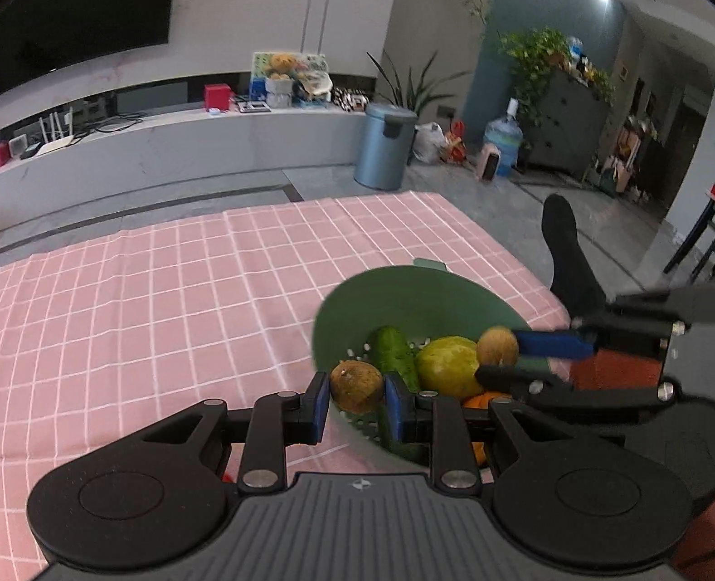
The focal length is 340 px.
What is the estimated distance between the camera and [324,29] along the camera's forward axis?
1402 millimetres

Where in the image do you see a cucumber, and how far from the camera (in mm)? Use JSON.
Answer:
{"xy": [396, 353], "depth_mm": 274}

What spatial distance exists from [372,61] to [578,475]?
210.8cm

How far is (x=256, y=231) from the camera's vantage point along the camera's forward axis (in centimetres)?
45.9

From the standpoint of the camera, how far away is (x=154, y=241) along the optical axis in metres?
0.410

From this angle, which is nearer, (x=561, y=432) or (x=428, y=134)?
(x=561, y=432)

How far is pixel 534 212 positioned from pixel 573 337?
1.971m

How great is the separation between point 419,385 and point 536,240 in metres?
1.580

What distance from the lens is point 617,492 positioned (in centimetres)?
4.4

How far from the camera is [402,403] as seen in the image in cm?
10.5

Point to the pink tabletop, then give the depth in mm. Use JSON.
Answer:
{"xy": [177, 287], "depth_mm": 355}

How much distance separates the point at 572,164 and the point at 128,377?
3513mm

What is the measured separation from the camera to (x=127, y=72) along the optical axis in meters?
1.094

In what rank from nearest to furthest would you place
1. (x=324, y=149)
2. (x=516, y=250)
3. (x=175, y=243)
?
1. (x=175, y=243)
2. (x=516, y=250)
3. (x=324, y=149)

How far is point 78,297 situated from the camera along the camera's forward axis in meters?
0.312

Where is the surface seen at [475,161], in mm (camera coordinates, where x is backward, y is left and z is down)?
(-2212, -844, -930)

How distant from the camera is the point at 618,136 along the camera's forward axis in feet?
9.862

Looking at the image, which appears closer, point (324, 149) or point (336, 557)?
point (336, 557)

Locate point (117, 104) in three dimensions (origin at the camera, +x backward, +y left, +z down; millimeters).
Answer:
(-1190, 1205, -951)
